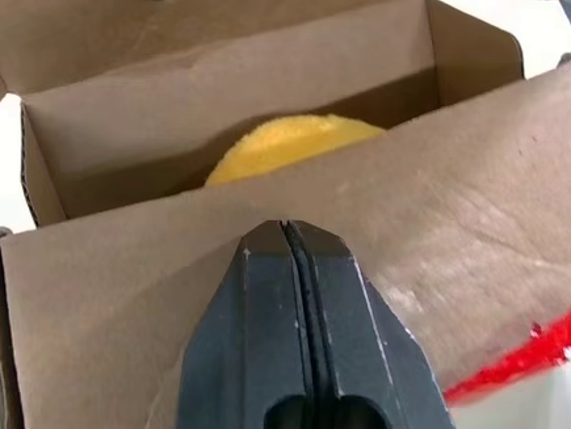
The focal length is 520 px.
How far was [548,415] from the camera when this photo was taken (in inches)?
6.79

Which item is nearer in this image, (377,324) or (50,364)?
(377,324)

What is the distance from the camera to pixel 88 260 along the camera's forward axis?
0.103 meters

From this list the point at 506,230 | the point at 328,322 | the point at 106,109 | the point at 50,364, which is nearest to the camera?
the point at 328,322

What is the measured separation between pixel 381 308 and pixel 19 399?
0.214ft

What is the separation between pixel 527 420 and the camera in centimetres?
17.2

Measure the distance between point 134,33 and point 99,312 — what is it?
0.086m

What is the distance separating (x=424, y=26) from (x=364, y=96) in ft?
0.121

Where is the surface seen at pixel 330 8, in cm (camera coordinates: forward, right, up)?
(17.2, 1.5, 6.9)

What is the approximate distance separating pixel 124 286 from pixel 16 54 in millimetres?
80

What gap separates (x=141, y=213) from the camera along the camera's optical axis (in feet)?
0.363

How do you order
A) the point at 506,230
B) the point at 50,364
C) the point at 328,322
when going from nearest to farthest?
the point at 328,322, the point at 50,364, the point at 506,230

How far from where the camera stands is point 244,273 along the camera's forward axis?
0.236ft

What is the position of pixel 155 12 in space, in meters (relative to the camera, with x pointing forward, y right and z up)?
(0.142, -0.037, 0.057)

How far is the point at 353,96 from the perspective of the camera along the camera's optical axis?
19.0cm

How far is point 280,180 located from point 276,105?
0.211ft

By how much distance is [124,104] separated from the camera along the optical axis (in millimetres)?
153

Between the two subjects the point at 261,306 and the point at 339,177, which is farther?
the point at 339,177

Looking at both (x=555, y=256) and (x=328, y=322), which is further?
(x=555, y=256)

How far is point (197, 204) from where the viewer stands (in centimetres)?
11.3

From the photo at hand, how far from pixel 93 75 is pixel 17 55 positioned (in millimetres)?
21

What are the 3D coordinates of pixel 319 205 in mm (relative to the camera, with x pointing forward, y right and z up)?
(115, 7, 2)

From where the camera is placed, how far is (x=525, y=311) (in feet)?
0.345
